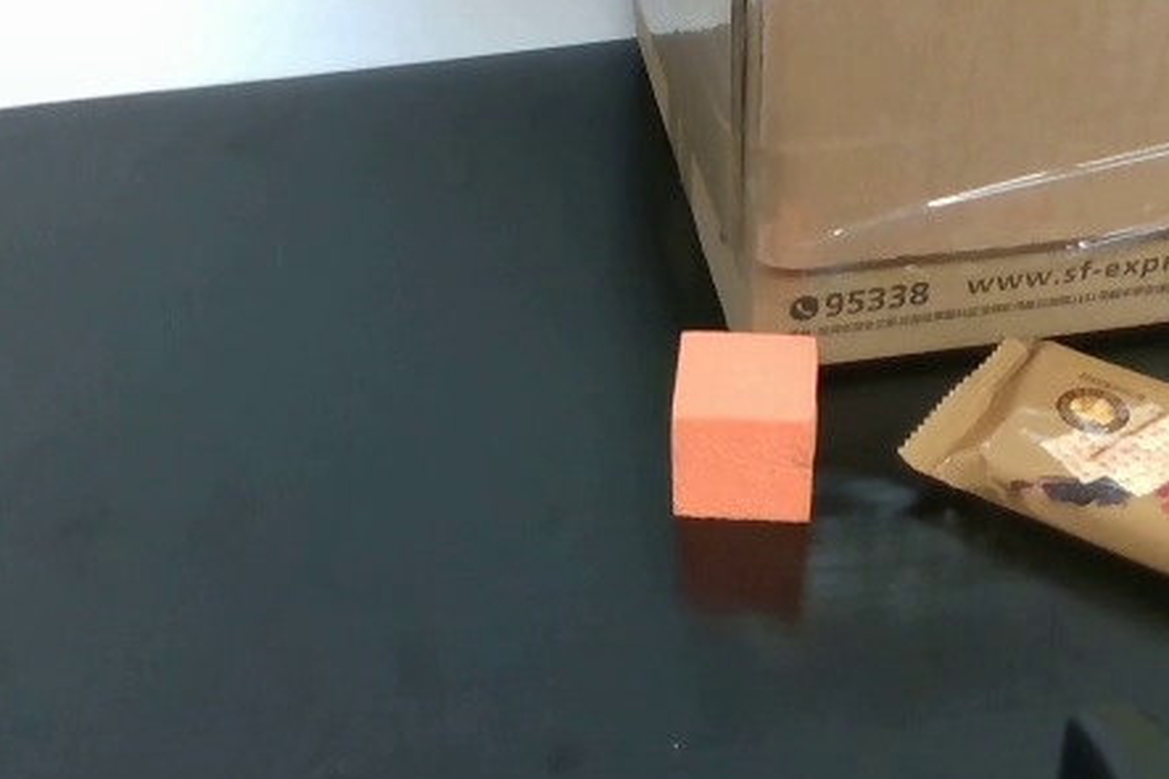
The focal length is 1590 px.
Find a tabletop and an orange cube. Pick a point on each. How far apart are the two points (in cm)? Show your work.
Tabletop: at (246, 553), depth ≈ 41.2 cm
Orange cube: at (745, 423), depth ≈ 39.0 cm
Gap across the image ≈ 13.1 cm
Depth gap = 41.2 - 39.0 = 2.2 cm
Distance = sqrt(gap across the image^2 + depth gap^2) = sqrt(13.1^2 + 2.2^2) = 13.3 cm
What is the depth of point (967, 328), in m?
0.448
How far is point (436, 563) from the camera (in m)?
0.405
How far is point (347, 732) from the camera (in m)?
0.366
